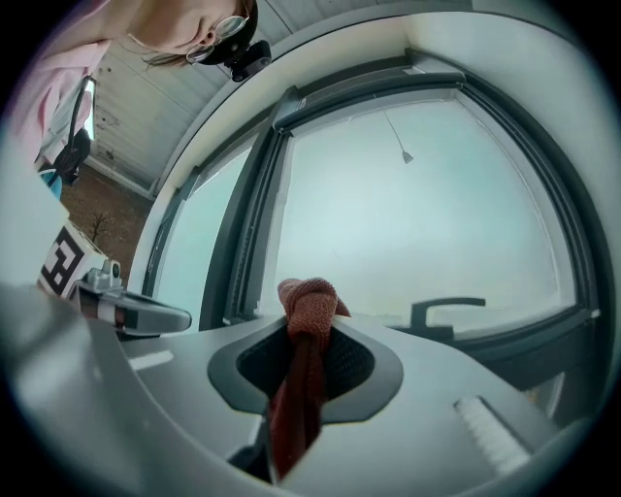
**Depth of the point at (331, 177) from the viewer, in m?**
about 0.424 m

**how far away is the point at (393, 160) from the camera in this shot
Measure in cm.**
about 34.0 cm

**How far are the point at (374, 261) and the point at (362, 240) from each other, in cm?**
about 5.5 cm

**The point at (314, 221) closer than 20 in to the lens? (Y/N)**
Y

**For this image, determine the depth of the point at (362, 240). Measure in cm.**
about 31.7 cm

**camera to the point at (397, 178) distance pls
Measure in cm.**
about 32.0 cm

